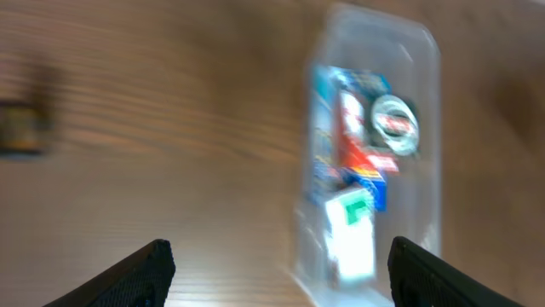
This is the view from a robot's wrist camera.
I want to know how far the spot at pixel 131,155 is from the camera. 30.7 cm
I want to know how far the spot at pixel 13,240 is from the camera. 26.9 cm
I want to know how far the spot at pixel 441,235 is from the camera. 40.4 cm
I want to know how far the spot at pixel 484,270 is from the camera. 41.8 cm
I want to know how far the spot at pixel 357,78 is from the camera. 33.3 cm
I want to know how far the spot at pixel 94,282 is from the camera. 6.4 cm
